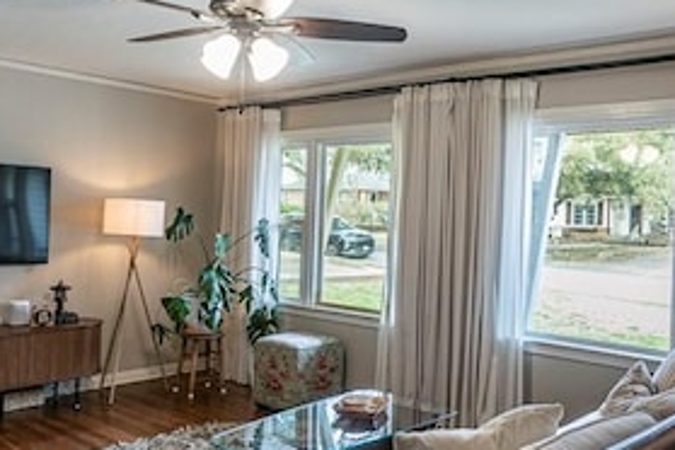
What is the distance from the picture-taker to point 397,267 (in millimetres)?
4979

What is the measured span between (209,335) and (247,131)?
5.87ft

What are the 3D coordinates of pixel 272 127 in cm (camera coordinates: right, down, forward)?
(-53, -85, 618)

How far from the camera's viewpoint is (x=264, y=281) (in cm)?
618

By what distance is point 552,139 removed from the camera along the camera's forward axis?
429cm

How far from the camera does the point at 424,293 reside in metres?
4.77

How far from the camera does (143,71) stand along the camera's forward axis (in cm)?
570

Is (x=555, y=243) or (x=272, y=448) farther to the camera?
(x=555, y=243)

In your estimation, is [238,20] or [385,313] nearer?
[238,20]

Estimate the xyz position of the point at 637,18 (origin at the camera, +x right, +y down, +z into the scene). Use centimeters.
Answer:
(156, -108, 347)

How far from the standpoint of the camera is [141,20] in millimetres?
4230

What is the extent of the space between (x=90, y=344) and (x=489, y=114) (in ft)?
11.2

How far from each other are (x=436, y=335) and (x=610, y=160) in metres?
1.62

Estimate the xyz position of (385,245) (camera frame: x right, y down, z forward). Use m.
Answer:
(0.40, 0.16, 5.48)

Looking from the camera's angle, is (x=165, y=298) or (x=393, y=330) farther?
(x=165, y=298)

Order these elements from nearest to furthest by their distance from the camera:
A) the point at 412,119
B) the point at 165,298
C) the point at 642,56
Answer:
the point at 642,56 → the point at 412,119 → the point at 165,298

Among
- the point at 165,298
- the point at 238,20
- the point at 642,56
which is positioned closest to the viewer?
the point at 238,20

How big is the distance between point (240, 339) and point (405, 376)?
192 centimetres

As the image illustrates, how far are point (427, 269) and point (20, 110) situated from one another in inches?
129

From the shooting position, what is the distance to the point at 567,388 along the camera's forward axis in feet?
13.5

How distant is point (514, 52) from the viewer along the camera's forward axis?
4.35 metres

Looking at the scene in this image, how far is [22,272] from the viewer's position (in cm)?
569

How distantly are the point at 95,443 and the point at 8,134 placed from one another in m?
2.41
